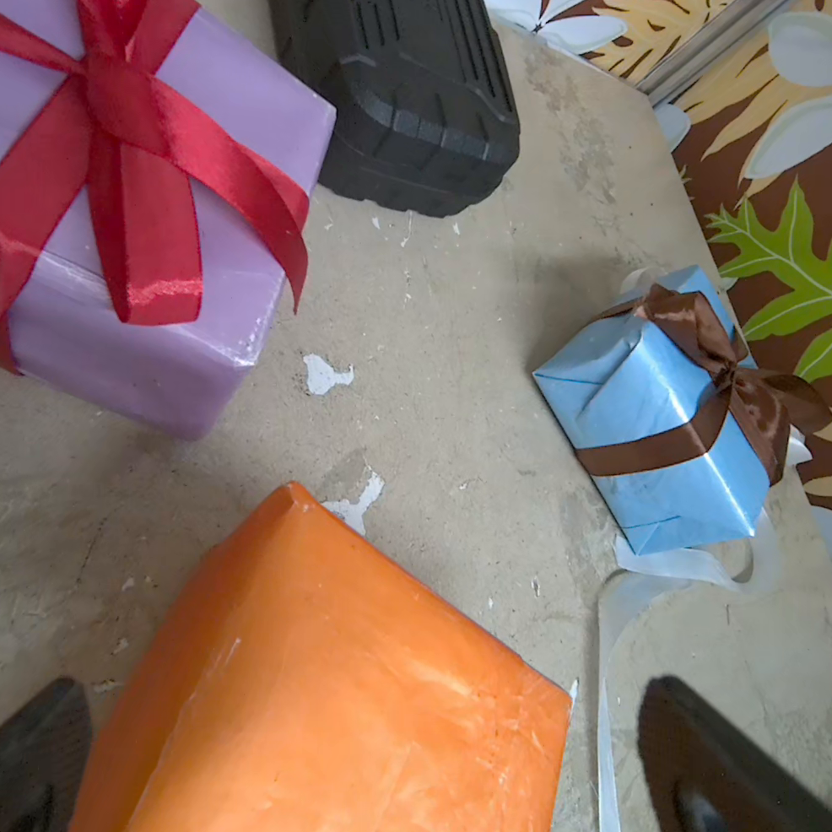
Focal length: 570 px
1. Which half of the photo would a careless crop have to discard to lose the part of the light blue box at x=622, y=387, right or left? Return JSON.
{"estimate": "right"}
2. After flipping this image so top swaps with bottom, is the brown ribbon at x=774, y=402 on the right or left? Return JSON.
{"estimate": "right"}
